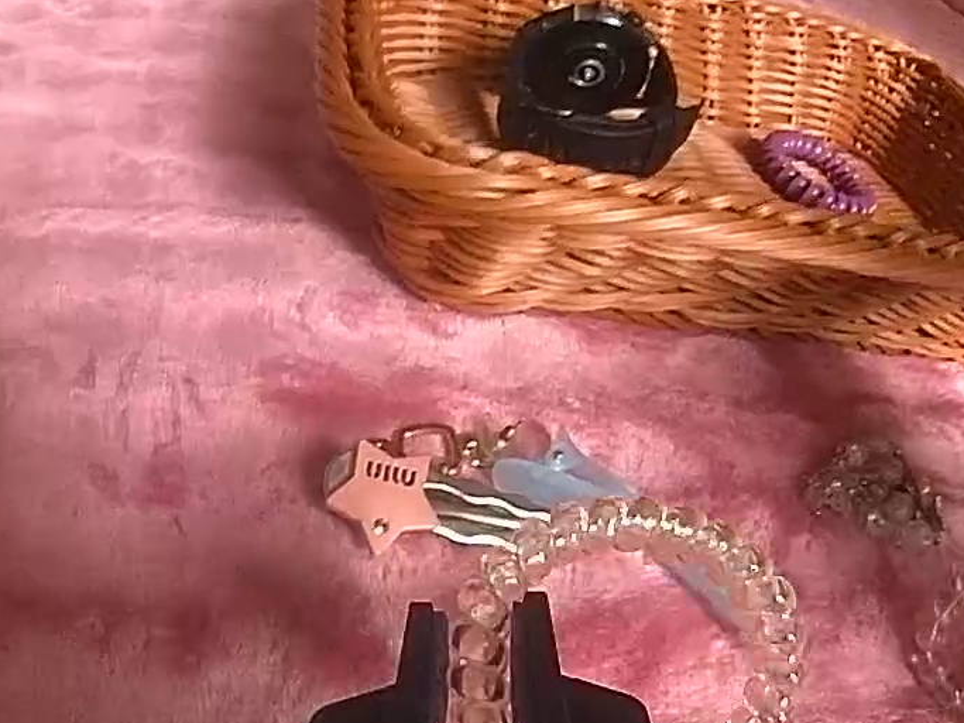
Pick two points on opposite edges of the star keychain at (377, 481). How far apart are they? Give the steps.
Actual size ≈ 2.3 cm
Edges: (373, 442), (386, 550)
Size in pixels = √((386 − 373)² + (550 − 442)²) = 109 px
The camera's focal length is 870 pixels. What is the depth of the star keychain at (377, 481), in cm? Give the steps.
Depth = focal length × actual size ÷ size in pixels = 870 × 2.3 ÷ 109 = 18.4 cm
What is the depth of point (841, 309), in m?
0.254
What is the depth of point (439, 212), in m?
0.189
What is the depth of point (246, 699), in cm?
14.8
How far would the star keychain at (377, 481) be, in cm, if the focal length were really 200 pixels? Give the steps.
Depth = focal length × actual size ÷ size in pixels = 200 × 2.3 ÷ 109 = 4.2 cm
